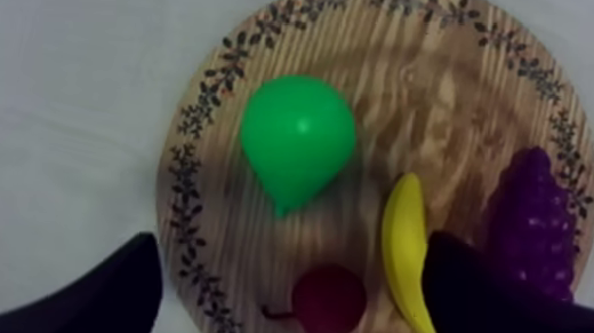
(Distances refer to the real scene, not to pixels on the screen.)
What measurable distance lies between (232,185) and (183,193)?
36mm

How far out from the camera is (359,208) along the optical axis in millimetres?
308

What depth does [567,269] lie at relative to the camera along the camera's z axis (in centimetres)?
23.7

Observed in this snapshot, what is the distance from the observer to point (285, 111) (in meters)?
0.246

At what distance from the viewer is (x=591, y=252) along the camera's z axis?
29.1 centimetres

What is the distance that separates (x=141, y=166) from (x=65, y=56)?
118 millimetres

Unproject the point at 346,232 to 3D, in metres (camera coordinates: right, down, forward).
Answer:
(0.035, 0.047, 0.310)

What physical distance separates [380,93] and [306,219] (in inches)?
4.02

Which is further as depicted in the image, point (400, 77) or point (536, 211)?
point (400, 77)

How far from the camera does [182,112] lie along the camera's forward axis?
30.2cm

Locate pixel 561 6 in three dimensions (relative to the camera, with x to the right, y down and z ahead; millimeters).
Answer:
(205, -123, 280)

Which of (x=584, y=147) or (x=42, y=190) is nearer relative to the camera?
(x=584, y=147)

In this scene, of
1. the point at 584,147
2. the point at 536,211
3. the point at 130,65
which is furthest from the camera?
the point at 130,65

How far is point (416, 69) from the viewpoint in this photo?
0.297m

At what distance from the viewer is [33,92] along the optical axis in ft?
1.078

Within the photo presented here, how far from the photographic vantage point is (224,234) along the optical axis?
311 millimetres

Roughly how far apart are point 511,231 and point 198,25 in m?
0.260

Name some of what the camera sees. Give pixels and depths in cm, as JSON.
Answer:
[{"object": "board", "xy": [440, 76], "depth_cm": 29.5}, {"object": "pear", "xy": [297, 134], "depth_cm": 24.6}, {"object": "red fruit", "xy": [328, 301], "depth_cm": 26.9}]
